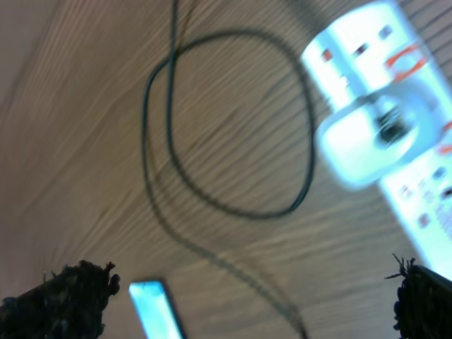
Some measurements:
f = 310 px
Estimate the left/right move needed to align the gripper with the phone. The left-right offset of the phone with respect to the end effector is 14.4 centimetres left.
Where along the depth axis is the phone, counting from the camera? By my estimate, the phone is 40.7 centimetres from the camera.
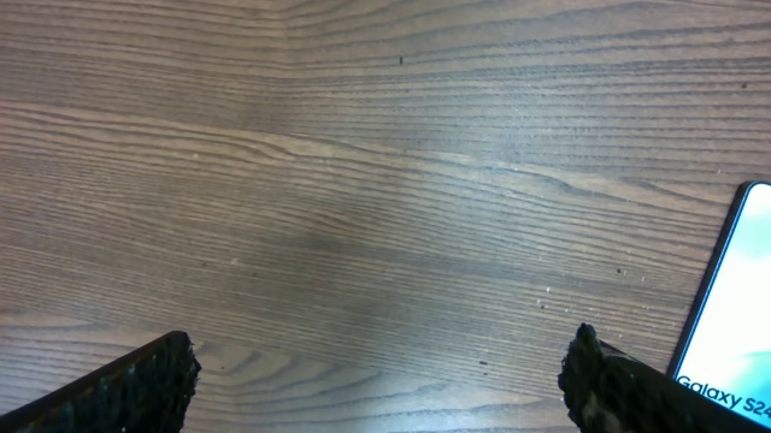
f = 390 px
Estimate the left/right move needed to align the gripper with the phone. The left-right offset of the phone with respect to the end effector is 22.8 centimetres right.
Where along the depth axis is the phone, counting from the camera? By my estimate, the phone is 26.3 centimetres from the camera.
